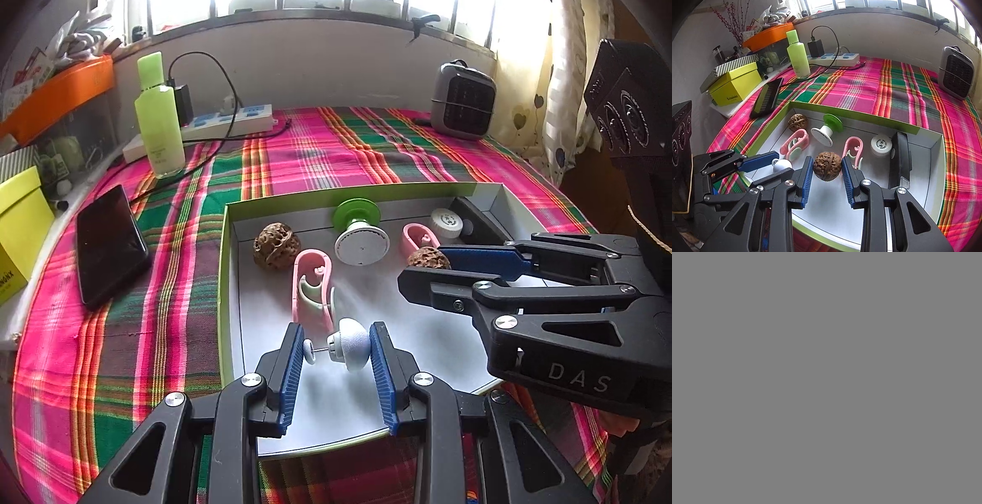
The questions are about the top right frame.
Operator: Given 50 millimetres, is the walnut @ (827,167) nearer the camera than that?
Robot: nope
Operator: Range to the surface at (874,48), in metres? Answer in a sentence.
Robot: From the viewpoint of this photo, the surface at (874,48) is 0.385 metres away.
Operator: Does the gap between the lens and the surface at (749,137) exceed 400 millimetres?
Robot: nope
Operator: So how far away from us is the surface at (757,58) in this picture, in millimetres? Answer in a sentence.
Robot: The surface at (757,58) sits 391 millimetres from the camera.
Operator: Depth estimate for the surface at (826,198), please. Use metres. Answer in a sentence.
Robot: The surface at (826,198) has a depth from the camera of 0.121 metres.
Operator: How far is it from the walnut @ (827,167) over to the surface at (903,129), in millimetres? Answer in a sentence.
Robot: The 3D distance between the walnut @ (827,167) and the surface at (903,129) comes to 105 millimetres.
